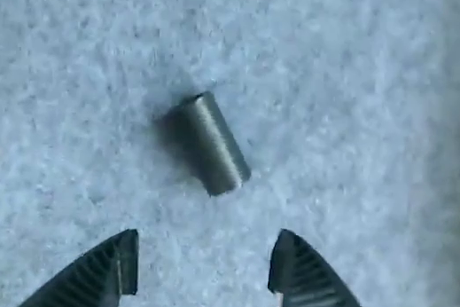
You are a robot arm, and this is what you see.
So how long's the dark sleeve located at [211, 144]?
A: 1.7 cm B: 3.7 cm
B

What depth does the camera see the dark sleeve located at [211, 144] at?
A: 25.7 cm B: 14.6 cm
B

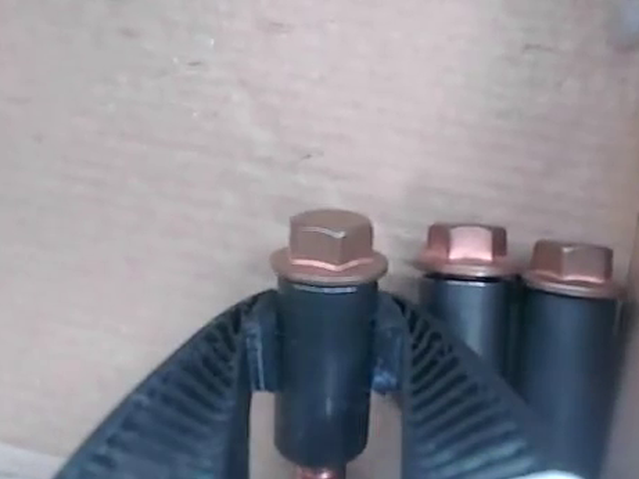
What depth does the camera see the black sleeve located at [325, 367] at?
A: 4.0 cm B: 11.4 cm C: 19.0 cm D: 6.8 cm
B

